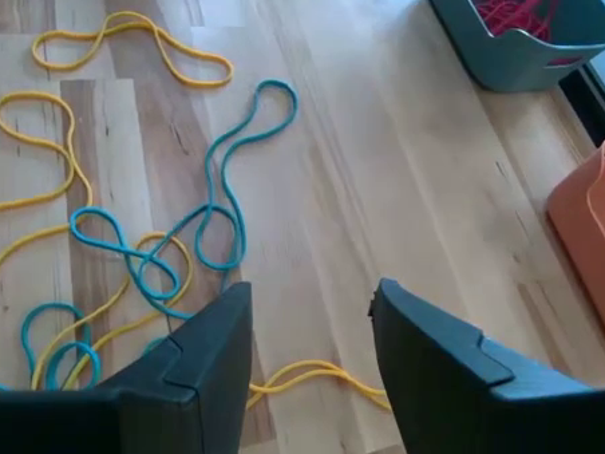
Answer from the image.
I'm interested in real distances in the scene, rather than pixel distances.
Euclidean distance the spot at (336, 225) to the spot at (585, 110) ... 26.3 centimetres.
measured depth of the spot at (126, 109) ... 26.5 centimetres.
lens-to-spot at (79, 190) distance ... 23.5 centimetres.
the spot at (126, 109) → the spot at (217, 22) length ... 10.5 centimetres.
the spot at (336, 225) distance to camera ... 27.3 centimetres.
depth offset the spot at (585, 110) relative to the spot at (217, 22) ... 6.3 centimetres.
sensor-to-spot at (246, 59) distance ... 31.0 centimetres.
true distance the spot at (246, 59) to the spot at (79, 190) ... 15.1 centimetres.
